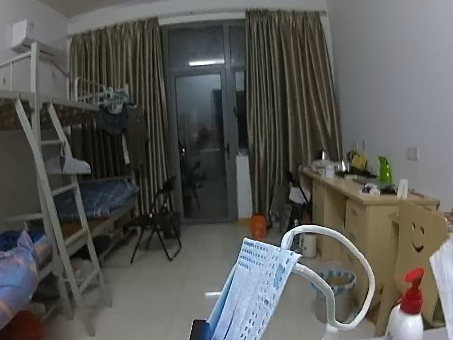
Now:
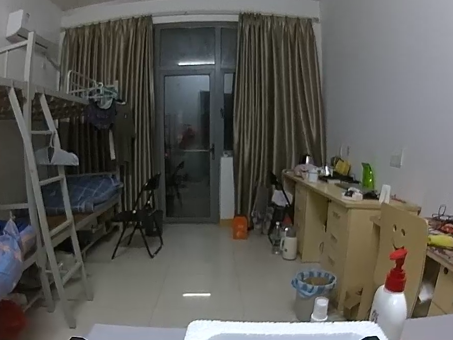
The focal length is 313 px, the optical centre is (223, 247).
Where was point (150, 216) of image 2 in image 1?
[168, 219]
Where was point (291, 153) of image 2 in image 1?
[307, 149]
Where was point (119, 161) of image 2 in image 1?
[134, 165]
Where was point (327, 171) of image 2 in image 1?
[344, 167]
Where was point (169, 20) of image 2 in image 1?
[176, 20]
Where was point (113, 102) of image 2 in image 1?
[124, 106]
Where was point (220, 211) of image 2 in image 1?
[238, 210]
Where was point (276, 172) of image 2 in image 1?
[292, 169]
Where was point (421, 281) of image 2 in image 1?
hidden
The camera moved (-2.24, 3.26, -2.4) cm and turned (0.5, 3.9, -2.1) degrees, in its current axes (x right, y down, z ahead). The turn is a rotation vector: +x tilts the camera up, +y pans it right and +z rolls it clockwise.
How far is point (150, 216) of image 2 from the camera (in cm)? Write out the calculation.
Same point in image 1: (168, 219)
Lens distortion: small
With the camera's turn undone = (168, 219) rotated by (-0.5, -3.9, 2.1) degrees = (147, 219)
Parallax in x = 147 - 150 = -3 px, too small to triangulate
Estimated depth ~ 333.8 cm
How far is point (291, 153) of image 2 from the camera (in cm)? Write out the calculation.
Same point in image 1: (307, 149)
Lens distortion: too large to triangulate
Estimated depth ~ 370.9 cm
